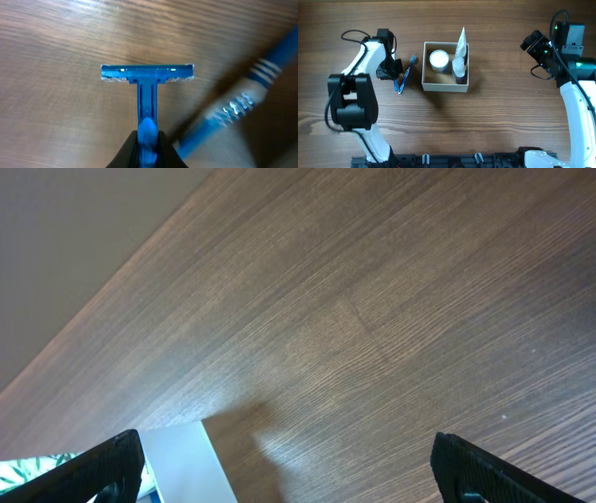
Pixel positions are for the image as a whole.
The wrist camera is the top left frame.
> To point the jaws dead-on at the blue razor at pixel (147, 75), how much should they move horizontally and vertically in the tool frame?
0.0 centimetres to the left, 4.5 centimetres up
